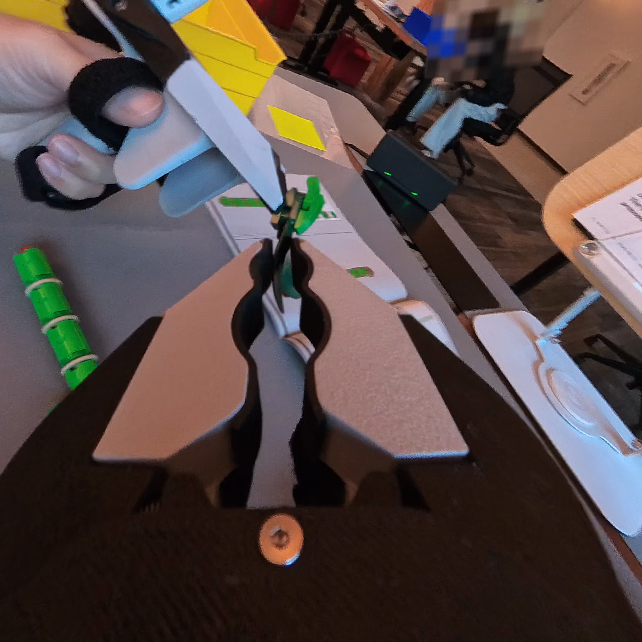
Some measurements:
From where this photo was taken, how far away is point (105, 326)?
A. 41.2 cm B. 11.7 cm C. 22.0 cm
C
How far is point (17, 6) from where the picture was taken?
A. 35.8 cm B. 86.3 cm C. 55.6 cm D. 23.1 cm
D
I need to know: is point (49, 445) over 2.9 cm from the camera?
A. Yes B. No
A
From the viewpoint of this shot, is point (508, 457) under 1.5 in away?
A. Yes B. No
B
